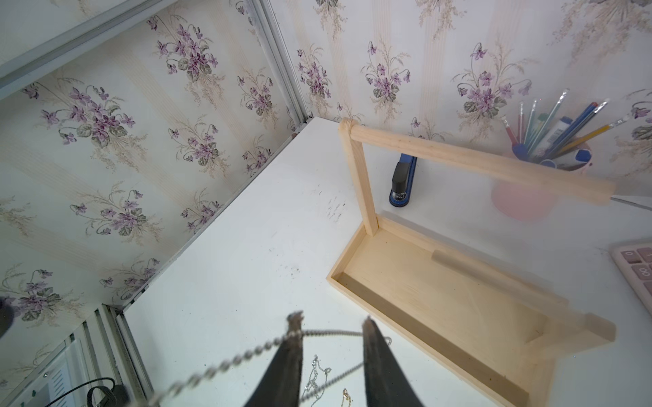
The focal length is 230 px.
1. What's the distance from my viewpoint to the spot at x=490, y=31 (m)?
About 0.365 meters.
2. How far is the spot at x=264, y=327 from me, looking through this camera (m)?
About 0.417 meters.
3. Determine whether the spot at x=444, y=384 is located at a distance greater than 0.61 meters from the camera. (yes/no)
No.
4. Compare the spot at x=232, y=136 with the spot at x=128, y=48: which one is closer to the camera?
The spot at x=128, y=48.
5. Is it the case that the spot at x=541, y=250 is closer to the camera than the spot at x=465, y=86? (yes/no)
Yes.
